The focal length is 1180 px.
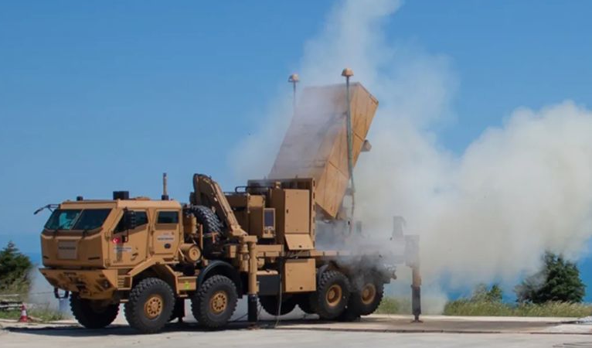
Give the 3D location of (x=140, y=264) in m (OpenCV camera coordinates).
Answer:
(-3.63, 2.10, 27.55)

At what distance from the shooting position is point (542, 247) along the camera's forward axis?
3561 centimetres

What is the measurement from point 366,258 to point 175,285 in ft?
20.3

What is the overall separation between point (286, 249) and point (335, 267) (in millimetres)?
1941

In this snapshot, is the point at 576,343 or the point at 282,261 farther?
the point at 282,261

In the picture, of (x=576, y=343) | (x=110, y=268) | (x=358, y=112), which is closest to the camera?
(x=576, y=343)

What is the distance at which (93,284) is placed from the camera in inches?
1070

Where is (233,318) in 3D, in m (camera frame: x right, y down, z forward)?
(-1.68, 3.89, 31.88)

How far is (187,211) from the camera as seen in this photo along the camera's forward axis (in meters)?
29.1

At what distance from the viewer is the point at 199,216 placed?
2917cm

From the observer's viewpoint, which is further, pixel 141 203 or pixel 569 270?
pixel 569 270

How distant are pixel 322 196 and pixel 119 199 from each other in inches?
234

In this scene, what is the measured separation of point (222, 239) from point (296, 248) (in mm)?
2081

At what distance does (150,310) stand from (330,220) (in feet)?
21.4

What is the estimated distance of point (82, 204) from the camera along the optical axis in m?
28.0

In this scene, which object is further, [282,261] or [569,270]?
[569,270]

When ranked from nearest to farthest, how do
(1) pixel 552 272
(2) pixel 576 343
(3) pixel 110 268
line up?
1. (2) pixel 576 343
2. (3) pixel 110 268
3. (1) pixel 552 272

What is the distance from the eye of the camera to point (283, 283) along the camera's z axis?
98.8 ft

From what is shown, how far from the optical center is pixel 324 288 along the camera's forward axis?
3076cm

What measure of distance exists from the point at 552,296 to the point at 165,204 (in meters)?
31.0

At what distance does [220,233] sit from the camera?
2932 cm

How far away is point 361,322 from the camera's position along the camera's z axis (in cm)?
3115

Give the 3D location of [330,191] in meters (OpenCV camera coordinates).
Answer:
(0.92, 0.46, 31.51)
